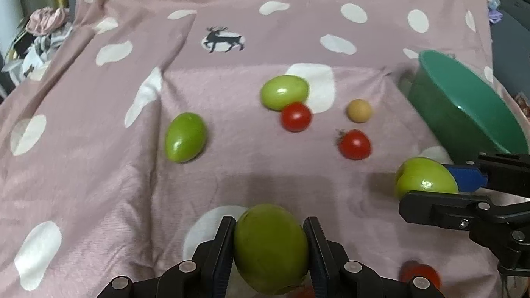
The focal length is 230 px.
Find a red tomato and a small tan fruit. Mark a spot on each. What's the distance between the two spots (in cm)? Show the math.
Red tomato: pixel (296, 115), depth ≈ 21.4 cm
Small tan fruit: pixel (359, 111), depth ≈ 23.5 cm
Difference in the image plane ≈ 7.3 cm
Depth difference = 23.5 - 21.4 = 2.1 cm
Distance = sqrt(difference in the image plane^2 + depth difference^2) = sqrt(7.3^2 + 2.1^2) = 7.6 cm
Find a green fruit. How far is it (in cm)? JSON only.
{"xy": [271, 248], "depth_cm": 9.1}
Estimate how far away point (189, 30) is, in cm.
34.7
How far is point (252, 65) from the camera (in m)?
0.241
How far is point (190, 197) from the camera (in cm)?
17.3
